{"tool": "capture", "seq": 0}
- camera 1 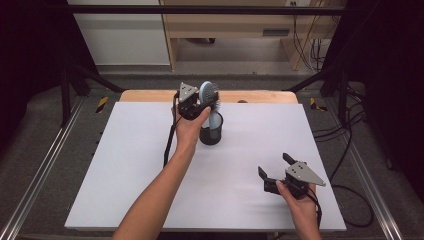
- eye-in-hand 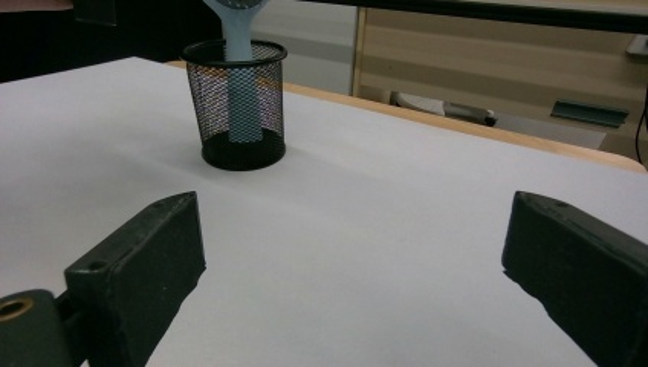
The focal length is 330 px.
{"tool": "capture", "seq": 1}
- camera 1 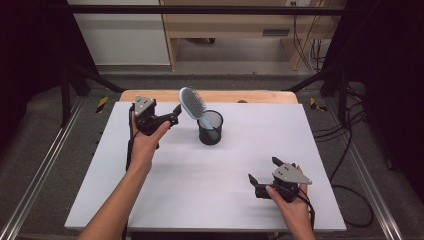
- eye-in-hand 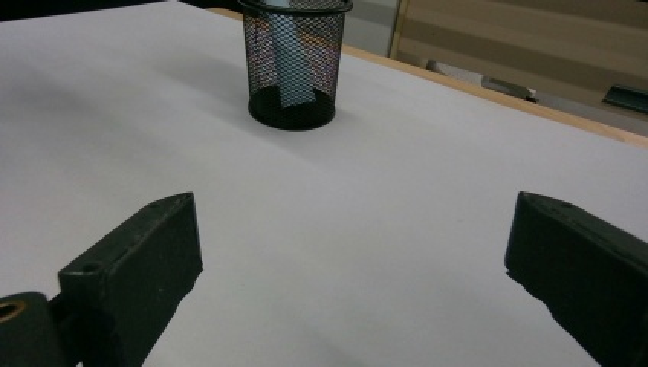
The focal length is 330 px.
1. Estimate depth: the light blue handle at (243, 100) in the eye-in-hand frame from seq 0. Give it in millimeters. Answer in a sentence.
The light blue handle at (243, 100) in the eye-in-hand frame from seq 0 is at a depth of 273 mm.
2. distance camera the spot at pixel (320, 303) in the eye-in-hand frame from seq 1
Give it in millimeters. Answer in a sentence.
The z-distance from the camera to the spot at pixel (320, 303) in the eye-in-hand frame from seq 1 is 166 mm.
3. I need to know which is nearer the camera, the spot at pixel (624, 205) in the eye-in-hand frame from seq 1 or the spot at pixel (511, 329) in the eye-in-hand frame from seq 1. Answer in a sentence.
Of the spot at pixel (624, 205) in the eye-in-hand frame from seq 1 and the spot at pixel (511, 329) in the eye-in-hand frame from seq 1, the camera is closer to the spot at pixel (511, 329) in the eye-in-hand frame from seq 1.
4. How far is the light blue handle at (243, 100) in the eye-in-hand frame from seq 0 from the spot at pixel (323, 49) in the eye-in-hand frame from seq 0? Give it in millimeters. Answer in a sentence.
Between the light blue handle at (243, 100) in the eye-in-hand frame from seq 0 and the spot at pixel (323, 49) in the eye-in-hand frame from seq 0, the distance is 1363 mm.
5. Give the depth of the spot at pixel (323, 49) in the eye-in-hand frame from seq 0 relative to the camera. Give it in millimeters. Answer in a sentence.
In camera coordinates, the spot at pixel (323, 49) in the eye-in-hand frame from seq 0 has a depth of 1521 mm.
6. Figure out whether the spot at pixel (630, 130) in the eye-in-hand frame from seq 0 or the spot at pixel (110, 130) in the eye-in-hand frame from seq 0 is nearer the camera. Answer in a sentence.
Of the spot at pixel (110, 130) in the eye-in-hand frame from seq 0 and the spot at pixel (630, 130) in the eye-in-hand frame from seq 0, the one in front from the camera's view is the spot at pixel (110, 130) in the eye-in-hand frame from seq 0.
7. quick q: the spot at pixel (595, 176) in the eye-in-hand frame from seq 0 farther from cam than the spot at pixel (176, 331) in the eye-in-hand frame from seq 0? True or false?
true
